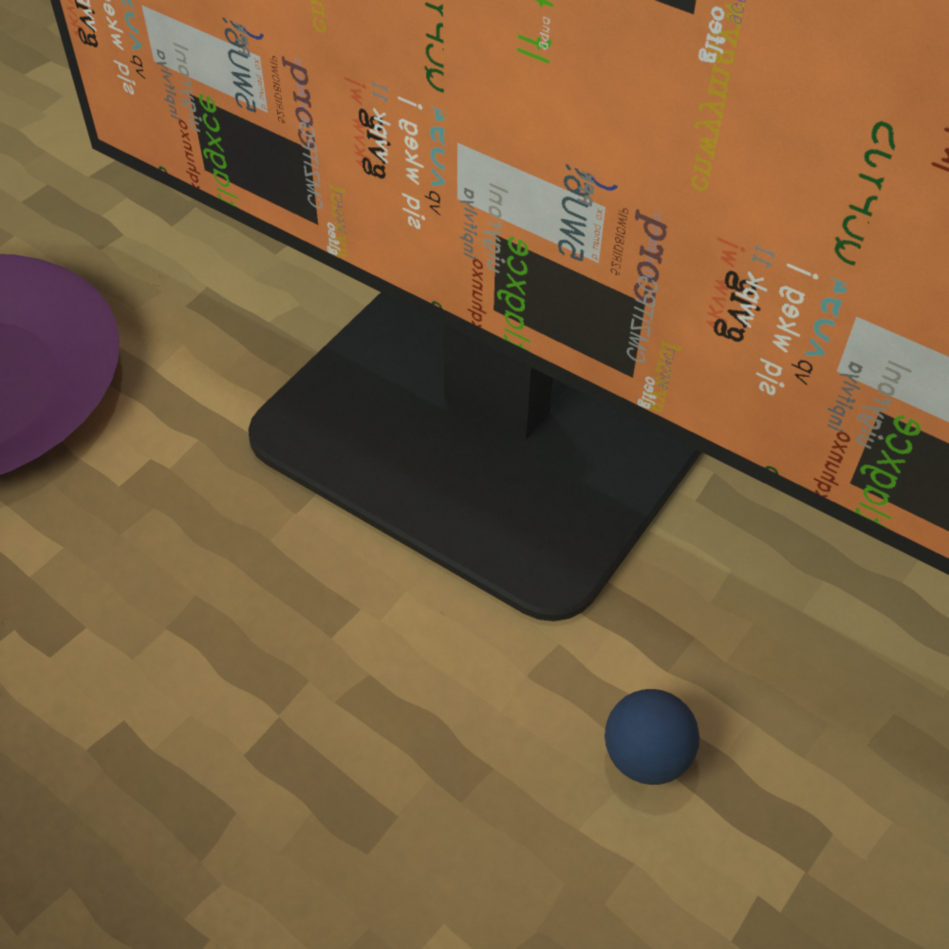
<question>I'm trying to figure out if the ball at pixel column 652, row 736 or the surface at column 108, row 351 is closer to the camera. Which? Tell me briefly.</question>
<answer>The ball at pixel column 652, row 736 is closest.</answer>
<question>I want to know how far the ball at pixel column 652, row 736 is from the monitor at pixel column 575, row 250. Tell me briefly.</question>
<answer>Just about 217 mm.</answer>
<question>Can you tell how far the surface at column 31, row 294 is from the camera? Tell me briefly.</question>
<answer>Somewhere near 744 mm.</answer>
